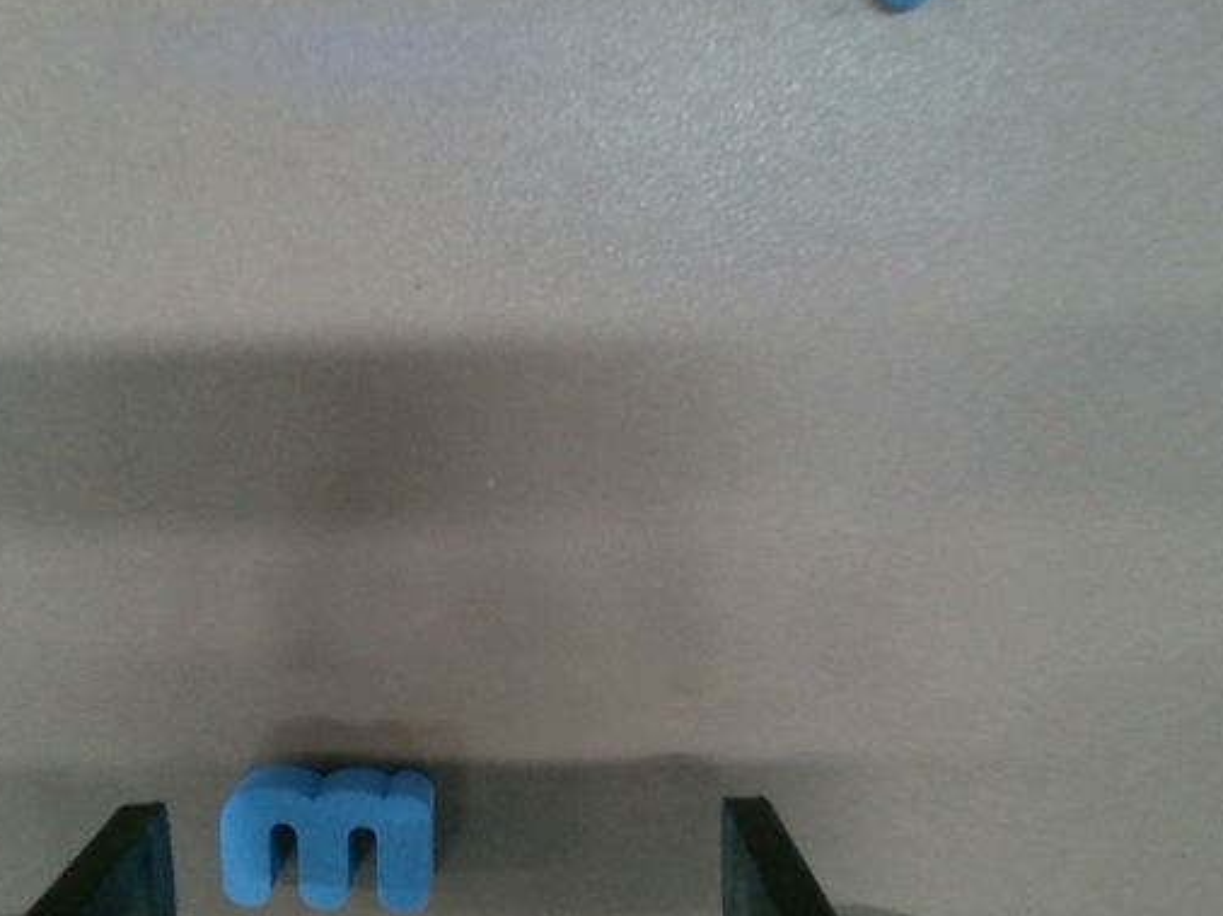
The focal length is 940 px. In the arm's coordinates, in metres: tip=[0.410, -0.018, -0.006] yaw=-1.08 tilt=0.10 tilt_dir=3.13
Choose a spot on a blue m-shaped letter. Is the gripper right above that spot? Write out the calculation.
Blue m-shaped letter: at (329, 839)
Spot straight below the gripper: (451, 805)
Offset right in the picture: about -0.020 m
Offset up in the picture: about -0.001 m
Picture right, in the arm's axes = (cos(yaw), sin(yaw)) = (cos(-1.08), sin(-1.08)) = (0.471, -0.882)
Picture up, in the arm's axes = (-sin(yaw), cos(yaw)) = (0.882, 0.471)
Move = offset right * picture right + offset up * picture up = -0.020 * (0.471, -0.882) + (-0.001) * (0.882, 0.471) = (-0.010, 0.017) m
Target = tip + move = (0.410, -0.018) + (-0.010, 0.017) = (0.400, -0.001) m
Length of the move = sqrt((-0.010)^2 + 0.017^2) = 0.01972 m
Lined up (within 0.02 m)? 0.01972 < 0.02, so yes
